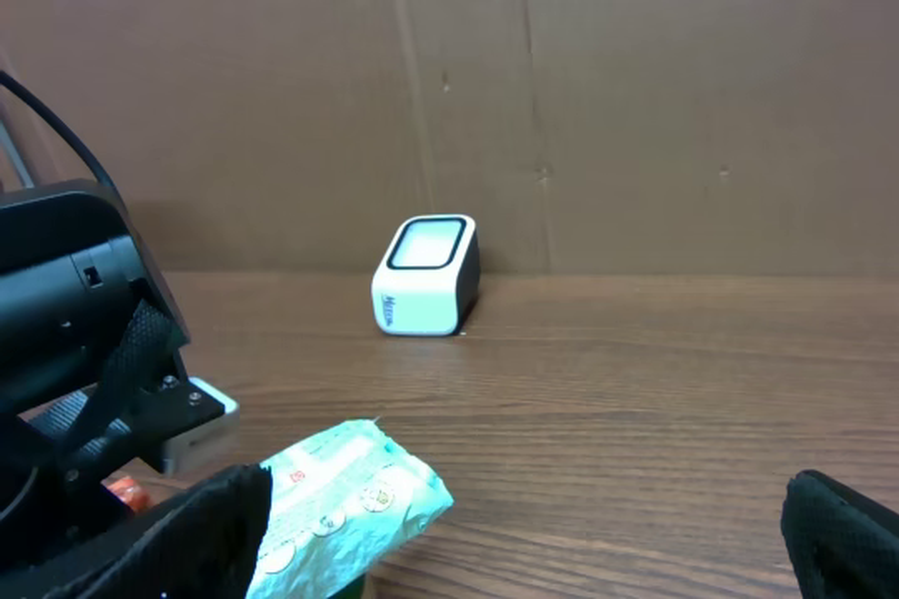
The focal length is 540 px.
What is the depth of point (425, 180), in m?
0.647
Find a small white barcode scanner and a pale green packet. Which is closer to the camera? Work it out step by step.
Small white barcode scanner: at (427, 277), depth ≈ 52.2 cm
Pale green packet: at (360, 496), depth ≈ 21.5 cm
Depths: 21.5 < 52.2
Closer: pale green packet
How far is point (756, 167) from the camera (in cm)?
54.1
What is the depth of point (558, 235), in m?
0.631
